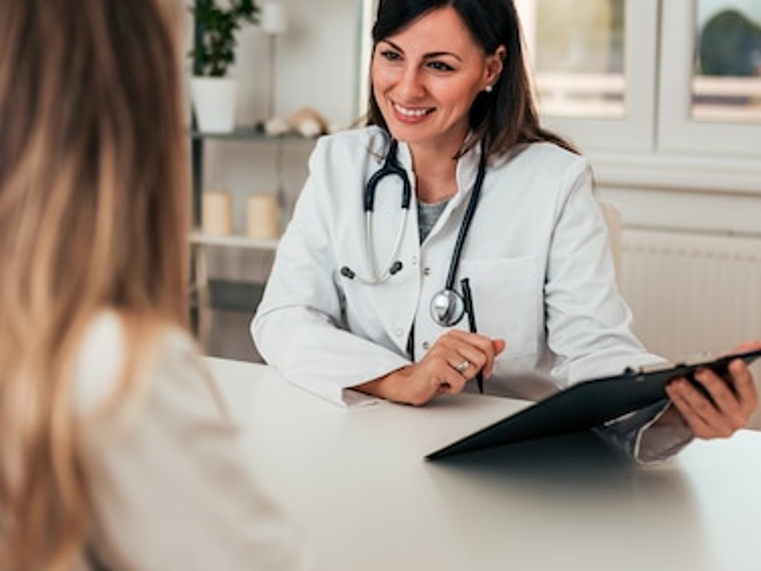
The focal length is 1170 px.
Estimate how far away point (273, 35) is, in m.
3.198
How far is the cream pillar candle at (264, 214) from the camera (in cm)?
305.9
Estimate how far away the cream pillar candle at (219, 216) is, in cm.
309.6
